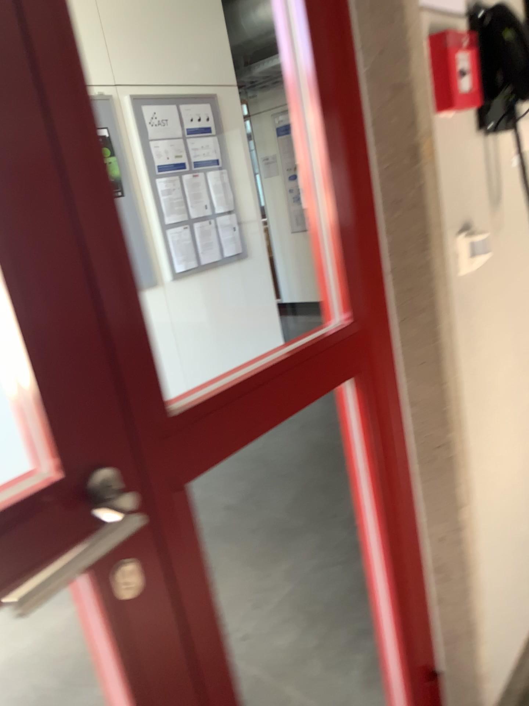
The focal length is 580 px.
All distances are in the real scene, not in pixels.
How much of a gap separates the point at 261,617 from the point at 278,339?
127 inches

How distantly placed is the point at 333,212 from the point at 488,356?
0.60m

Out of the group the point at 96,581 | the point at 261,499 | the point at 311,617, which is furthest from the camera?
the point at 261,499

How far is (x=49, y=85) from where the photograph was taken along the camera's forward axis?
1.87ft

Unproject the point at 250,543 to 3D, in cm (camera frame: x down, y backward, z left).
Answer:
(77, -234, 6)

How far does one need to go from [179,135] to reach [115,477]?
12.5 ft

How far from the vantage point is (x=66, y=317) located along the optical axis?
59 cm

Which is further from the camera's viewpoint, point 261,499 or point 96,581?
point 261,499

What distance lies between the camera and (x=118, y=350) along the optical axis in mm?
635

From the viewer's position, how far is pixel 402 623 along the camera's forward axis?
3.86ft

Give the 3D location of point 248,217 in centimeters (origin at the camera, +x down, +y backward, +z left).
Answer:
(-107, -468, 14)

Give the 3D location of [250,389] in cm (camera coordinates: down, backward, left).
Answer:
(5, -80, 2)

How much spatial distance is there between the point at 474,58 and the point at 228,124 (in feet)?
11.8

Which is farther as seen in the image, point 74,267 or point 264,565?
point 264,565

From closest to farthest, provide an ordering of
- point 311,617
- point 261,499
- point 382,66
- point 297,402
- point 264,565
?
1. point 297,402
2. point 382,66
3. point 311,617
4. point 264,565
5. point 261,499

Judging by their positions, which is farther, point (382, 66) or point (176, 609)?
point (382, 66)

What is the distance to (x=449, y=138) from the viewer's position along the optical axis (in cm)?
113

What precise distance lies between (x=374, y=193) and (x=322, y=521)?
1.70 metres

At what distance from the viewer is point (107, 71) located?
3570 mm

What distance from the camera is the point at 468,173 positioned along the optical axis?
1211 millimetres

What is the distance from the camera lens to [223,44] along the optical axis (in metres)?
4.45

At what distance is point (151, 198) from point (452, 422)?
3179mm

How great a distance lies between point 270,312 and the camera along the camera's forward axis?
4988 millimetres
